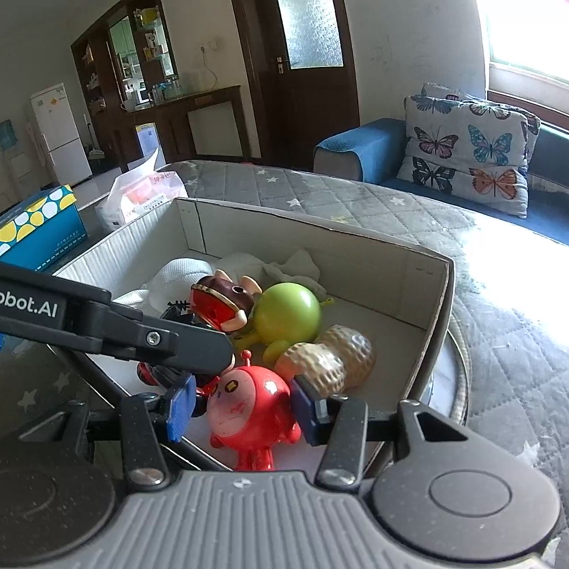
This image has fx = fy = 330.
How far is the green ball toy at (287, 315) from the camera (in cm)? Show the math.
True size ≈ 5.7 cm
Edges: (263, 360), (304, 287)
Size in the image = √((304 - 263)² + (360 - 287)²) = 84 px
Depth = focal length × true size / size in the image = 330 × 5.7 / 84 = 22.4 cm
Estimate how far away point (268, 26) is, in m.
1.810
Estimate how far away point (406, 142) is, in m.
1.279
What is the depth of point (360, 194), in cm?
44.0
